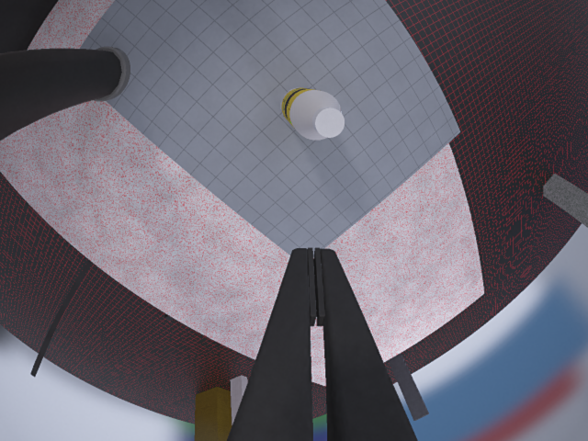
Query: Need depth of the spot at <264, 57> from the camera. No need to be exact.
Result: Approx. 33 cm
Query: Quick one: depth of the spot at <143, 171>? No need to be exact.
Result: Approx. 39 cm
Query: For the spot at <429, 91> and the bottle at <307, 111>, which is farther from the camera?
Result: The spot at <429, 91>
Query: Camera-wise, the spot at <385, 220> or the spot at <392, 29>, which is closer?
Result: The spot at <392, 29>
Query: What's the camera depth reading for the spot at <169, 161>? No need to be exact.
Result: Approx. 39 cm
